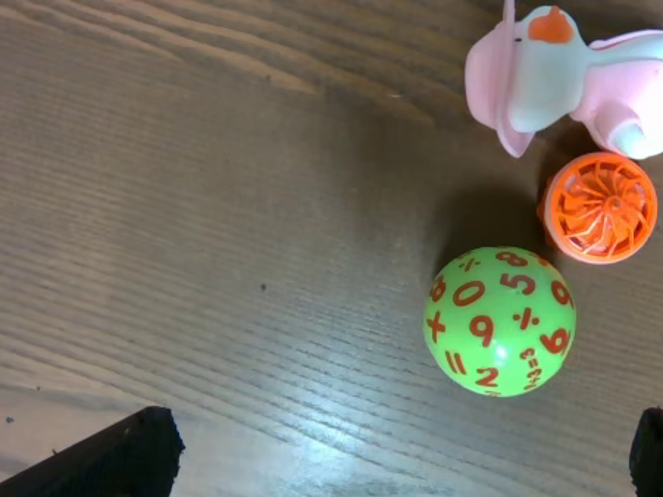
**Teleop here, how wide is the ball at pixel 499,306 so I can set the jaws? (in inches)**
I'd estimate 2.4in.

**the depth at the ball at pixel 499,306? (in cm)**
18.3cm or so.

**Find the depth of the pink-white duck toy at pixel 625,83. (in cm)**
Approximately 19.6cm.

